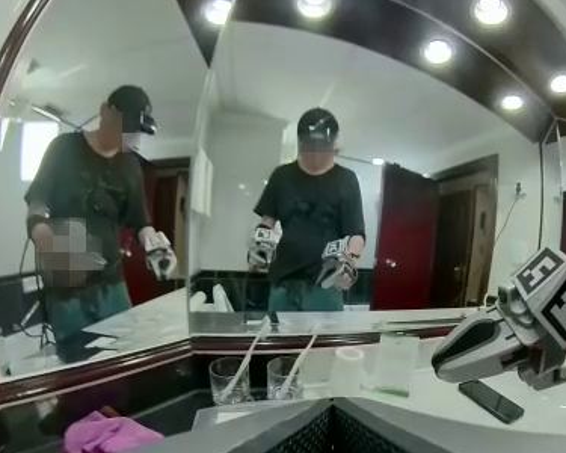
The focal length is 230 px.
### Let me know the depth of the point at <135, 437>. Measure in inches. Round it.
Depth: 9 inches.

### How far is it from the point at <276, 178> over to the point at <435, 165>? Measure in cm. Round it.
About 172 centimeters apart.

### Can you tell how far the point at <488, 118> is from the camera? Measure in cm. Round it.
About 120 centimeters from the camera.

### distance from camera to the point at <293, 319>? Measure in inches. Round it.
Estimated at 38 inches.

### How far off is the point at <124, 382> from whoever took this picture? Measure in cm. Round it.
That's 32 centimeters.

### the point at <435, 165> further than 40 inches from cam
yep

